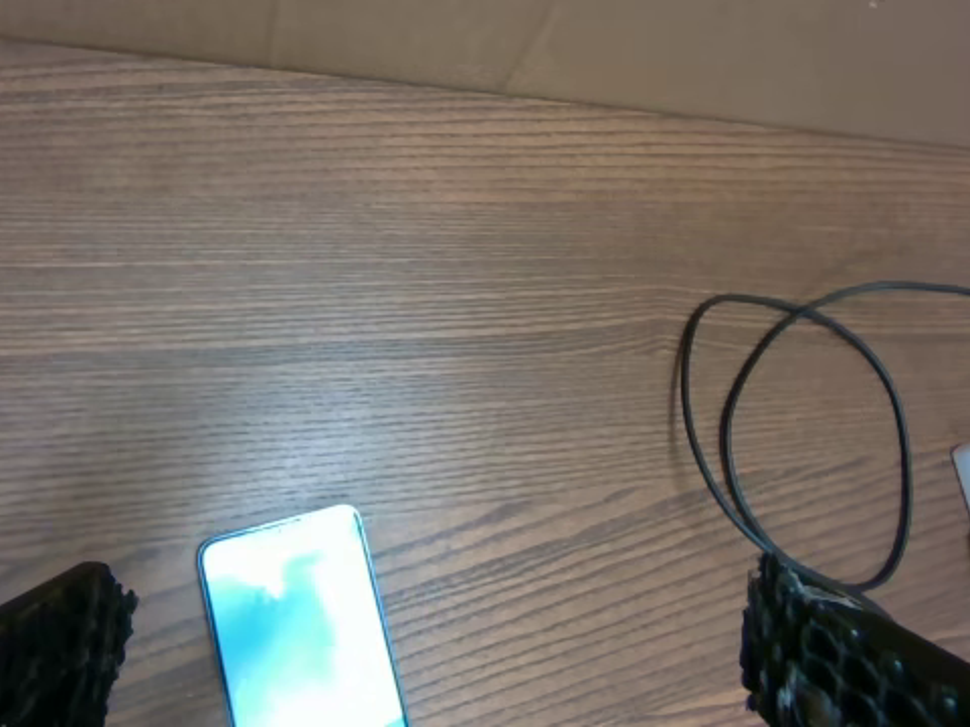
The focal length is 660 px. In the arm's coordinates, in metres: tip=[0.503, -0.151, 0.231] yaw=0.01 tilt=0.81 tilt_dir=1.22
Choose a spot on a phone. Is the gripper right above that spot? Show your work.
Phone: pixel (289, 588)
Going straight down, the gripper lands at: (266, 567)
Error right in the picture ≈ 0.012 m
Error up in the picture ≈ -0.009 m
Picture right, in the arm's axes = (cos(yaw), sin(yaw)) = (cos(0.01), sin(0.01)) = (1.000, 0.010)
Picture up, in the arm's axes = (-sin(yaw), cos(yaw)) = (-0.010, 1.000)
Move = error right × picture right + error up × picture up = 0.012 × (1.000, 0.010) + (-0.009) × (-0.010, 1.000) = (0.012, -0.009) m
Target = tip + move = (0.503, -0.151) + (0.012, -0.009) = (0.515, -0.160) m
Length of the move = √(0.012² + (-0.009)²) = 0.015 m
Lined up (within 0.02 m)? 0.015 < 0.02, so yes
